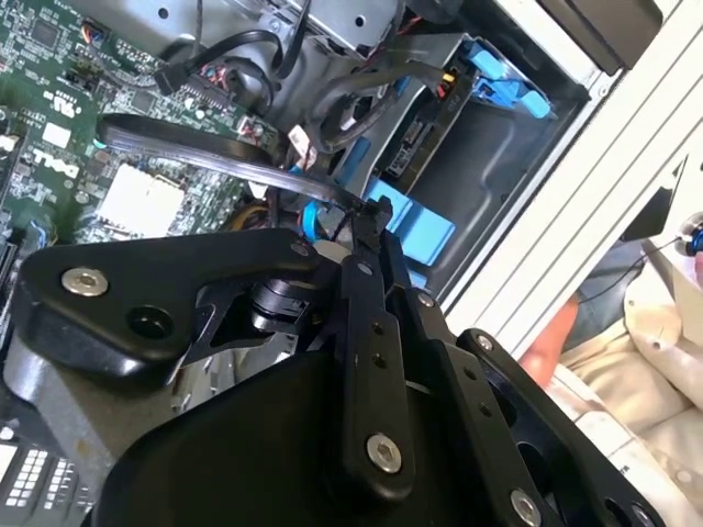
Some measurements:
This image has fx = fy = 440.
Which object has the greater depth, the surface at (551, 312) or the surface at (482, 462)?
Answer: the surface at (551, 312)
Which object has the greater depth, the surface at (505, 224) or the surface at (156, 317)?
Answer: the surface at (505, 224)
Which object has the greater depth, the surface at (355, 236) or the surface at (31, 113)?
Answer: the surface at (31, 113)
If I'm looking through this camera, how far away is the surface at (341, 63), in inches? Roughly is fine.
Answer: 12 inches
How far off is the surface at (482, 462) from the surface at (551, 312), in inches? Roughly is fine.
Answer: 19 inches
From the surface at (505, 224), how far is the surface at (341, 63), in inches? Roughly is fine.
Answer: 7 inches
